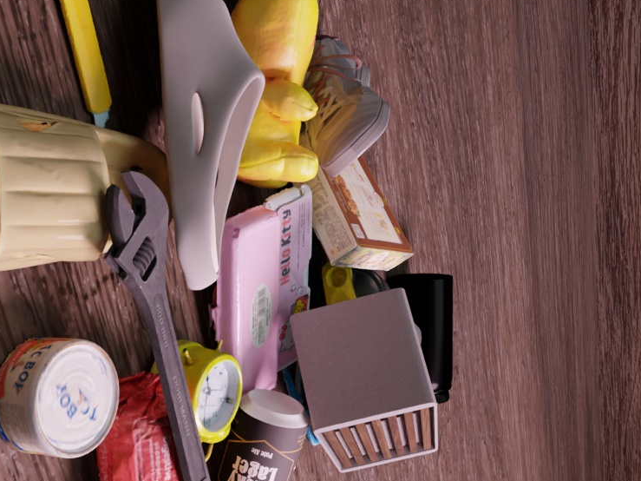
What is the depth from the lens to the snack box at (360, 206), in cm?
88.9
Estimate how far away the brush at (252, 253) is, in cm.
81.5
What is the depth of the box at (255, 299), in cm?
78.7
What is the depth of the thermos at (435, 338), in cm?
113.7
